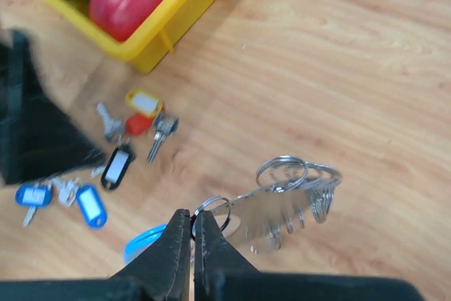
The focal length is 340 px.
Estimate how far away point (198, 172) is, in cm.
32.5
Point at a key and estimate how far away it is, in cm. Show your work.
Position in the image: (167, 120)
Opposite edges: (147, 161), (170, 114)
Size in the image = √((170 − 147)² + (161 − 114)²) = 52 px
Physical size ≈ 5.3 cm
Depth = focal length × physical size / size in the image = 340 × 5.3 / 52 = 34.7 cm
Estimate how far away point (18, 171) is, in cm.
23.5
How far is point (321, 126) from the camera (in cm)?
30.5
